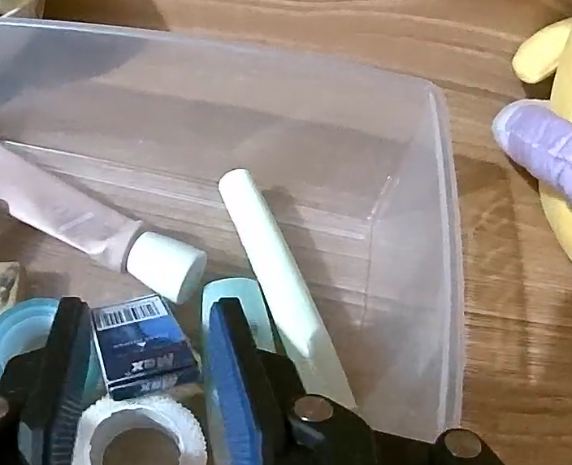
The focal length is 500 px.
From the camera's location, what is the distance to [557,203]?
0.199 m

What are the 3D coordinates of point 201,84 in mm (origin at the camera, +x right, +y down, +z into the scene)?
(-31, -55, 181)

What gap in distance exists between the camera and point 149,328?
0.503 feet

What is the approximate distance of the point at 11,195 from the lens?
0.185 meters

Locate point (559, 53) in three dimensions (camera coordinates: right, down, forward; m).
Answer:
(0.160, -0.092, 0.240)

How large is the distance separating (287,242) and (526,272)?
0.118 meters

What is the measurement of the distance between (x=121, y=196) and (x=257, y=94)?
0.257 ft

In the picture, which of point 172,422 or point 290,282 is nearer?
point 172,422

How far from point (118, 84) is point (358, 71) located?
0.094 m

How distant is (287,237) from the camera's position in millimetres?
215

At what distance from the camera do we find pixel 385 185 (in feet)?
0.680

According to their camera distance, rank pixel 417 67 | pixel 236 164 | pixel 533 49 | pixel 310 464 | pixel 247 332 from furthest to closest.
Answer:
pixel 417 67, pixel 533 49, pixel 236 164, pixel 247 332, pixel 310 464

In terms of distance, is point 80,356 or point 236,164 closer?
point 80,356

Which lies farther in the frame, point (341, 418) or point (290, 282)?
point (290, 282)

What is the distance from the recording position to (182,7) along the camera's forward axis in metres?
0.279

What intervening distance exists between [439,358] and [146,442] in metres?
0.101

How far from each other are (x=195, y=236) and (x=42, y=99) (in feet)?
0.300

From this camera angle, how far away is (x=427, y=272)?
13.9 cm

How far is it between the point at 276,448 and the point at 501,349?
15.2 cm

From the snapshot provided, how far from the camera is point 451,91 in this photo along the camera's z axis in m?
0.298

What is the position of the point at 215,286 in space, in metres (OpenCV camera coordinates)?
(-0.024, 0.019, 0.176)

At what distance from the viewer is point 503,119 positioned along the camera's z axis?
21.9 cm

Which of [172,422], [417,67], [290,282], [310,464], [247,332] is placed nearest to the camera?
[310,464]
